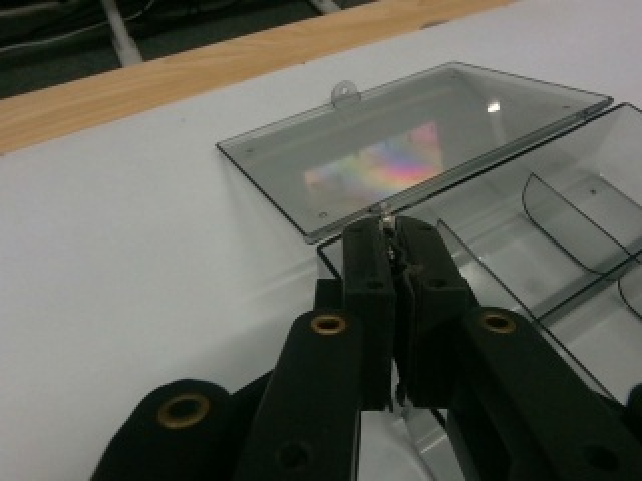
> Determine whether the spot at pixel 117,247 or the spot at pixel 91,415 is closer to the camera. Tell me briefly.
The nearer one is the spot at pixel 91,415.
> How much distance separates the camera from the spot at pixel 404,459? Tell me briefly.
Somewhere near 15.6 centimeters.
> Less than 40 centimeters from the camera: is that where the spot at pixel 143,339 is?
yes
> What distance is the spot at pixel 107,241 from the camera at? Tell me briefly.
It's about 22.3 centimeters away.
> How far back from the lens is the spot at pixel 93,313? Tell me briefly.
I'd estimate 19.8 centimeters.
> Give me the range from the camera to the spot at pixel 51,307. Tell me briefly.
Estimated at 20.0 centimeters.
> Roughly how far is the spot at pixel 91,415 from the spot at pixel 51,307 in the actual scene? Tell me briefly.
It's about 5.8 centimeters.
